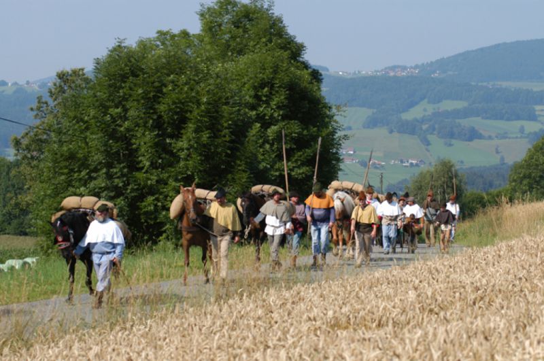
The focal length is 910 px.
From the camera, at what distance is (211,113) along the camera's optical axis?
119 ft

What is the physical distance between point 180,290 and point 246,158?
22049 millimetres

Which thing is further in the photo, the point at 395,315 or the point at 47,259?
the point at 47,259

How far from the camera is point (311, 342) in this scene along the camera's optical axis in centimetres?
791

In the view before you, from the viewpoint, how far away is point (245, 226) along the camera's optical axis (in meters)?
23.5

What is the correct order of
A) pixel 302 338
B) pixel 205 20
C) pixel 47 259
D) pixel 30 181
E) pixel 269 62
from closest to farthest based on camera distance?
pixel 302 338 < pixel 47 259 < pixel 269 62 < pixel 205 20 < pixel 30 181

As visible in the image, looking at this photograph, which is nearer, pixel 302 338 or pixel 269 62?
pixel 302 338

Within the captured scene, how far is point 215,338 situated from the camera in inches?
334

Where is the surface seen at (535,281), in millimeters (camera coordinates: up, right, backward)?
(-1218, 3169, -10922)

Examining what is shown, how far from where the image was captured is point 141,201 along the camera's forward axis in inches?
1398

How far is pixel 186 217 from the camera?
1909 cm

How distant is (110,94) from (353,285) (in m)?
25.9

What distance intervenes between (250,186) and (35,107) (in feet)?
125

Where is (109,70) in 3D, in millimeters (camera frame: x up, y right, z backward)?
(4457, -6590, -36750)

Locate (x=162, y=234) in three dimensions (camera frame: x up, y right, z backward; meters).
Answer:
(-2.11, -4.28, -35.59)

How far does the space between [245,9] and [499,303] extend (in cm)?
4982

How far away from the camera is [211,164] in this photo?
1421 inches

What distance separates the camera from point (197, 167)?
34750 mm

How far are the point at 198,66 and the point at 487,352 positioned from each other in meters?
32.5

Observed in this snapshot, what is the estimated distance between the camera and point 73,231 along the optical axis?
1638 centimetres

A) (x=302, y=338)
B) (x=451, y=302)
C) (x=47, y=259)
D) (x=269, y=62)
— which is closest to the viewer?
(x=302, y=338)

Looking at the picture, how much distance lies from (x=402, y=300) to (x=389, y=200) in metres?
18.6

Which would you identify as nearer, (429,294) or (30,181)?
(429,294)
